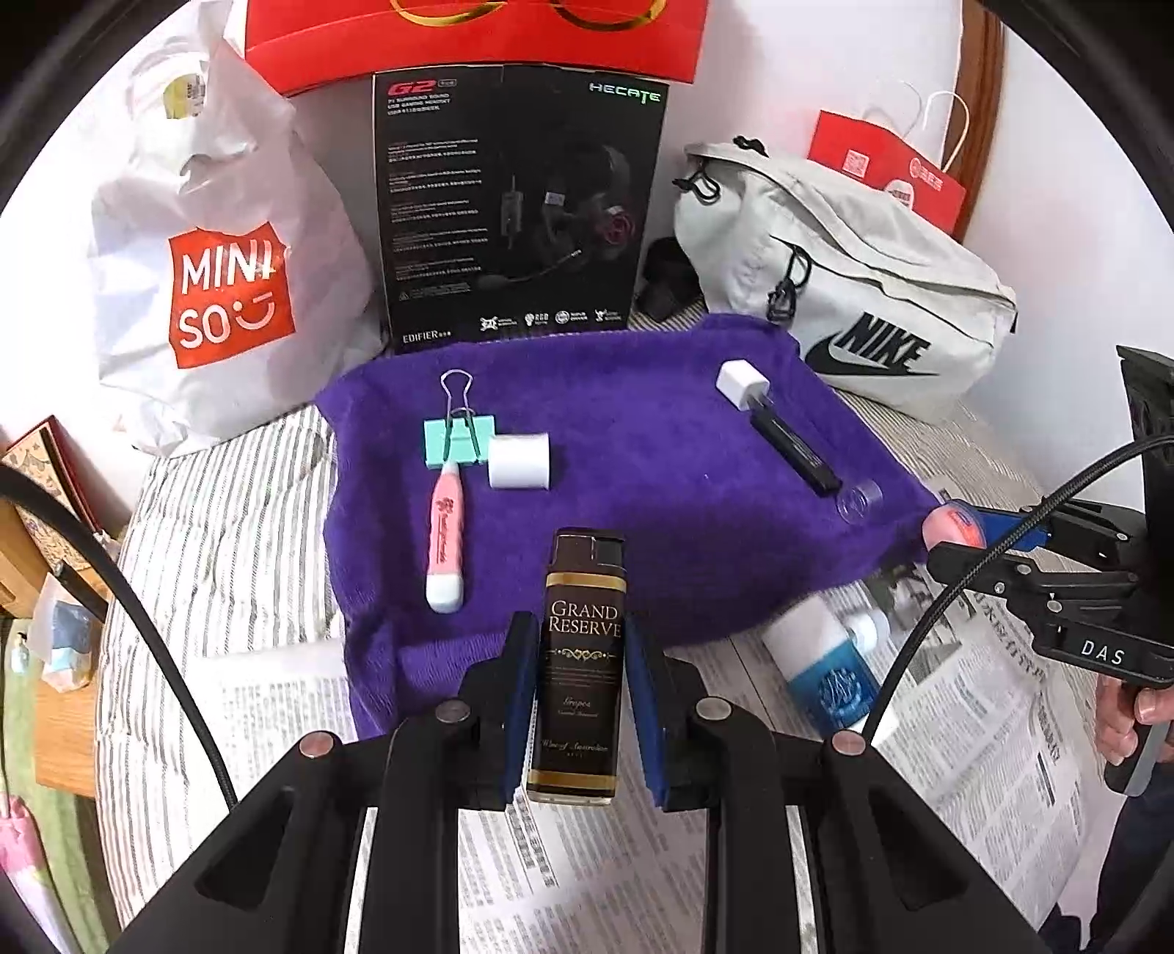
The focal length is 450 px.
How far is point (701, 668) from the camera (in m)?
0.194
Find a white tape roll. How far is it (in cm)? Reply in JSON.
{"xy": [519, 461], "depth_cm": 23.0}
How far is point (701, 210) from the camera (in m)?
0.332
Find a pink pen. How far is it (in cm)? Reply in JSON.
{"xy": [445, 547], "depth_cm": 20.5}
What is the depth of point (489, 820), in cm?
14.4
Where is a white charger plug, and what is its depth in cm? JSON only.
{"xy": [742, 382], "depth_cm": 30.4}
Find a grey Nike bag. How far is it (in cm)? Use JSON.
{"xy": [866, 294], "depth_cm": 29.4}
